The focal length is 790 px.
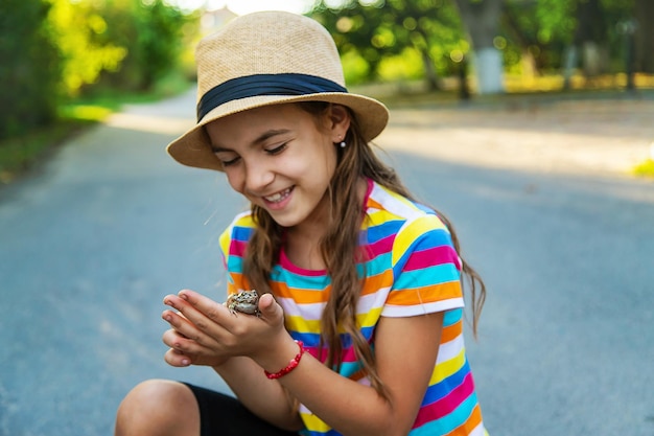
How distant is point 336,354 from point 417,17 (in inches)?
908

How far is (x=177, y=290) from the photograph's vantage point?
4.67m

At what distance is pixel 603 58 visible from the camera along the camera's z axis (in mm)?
22953

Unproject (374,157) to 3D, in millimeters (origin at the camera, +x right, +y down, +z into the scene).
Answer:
(125, -159, 2061)

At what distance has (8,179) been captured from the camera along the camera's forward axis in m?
9.85

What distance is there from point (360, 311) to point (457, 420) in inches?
13.7

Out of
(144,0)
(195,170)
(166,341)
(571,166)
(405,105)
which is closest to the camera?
(166,341)

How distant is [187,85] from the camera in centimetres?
4553

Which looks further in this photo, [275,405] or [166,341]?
[275,405]

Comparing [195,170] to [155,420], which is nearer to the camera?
[155,420]

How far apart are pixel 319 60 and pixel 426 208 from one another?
437 millimetres

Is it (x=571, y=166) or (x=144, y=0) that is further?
(x=144, y=0)

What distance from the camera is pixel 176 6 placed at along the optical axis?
36906mm

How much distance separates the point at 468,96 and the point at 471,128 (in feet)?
19.2

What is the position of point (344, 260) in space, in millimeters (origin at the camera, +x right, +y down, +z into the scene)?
(40, 100, 1843)

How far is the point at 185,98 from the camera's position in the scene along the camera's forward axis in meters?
32.5

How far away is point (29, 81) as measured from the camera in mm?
14250

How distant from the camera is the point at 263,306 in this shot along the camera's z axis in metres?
1.51

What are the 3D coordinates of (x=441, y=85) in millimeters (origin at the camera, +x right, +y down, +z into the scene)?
(3873, -4491, 26609)

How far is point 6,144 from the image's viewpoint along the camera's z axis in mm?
12742

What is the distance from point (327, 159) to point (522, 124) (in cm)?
1092

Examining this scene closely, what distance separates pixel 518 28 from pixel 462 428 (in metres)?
26.3

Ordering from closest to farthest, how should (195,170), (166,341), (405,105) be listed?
(166,341), (195,170), (405,105)
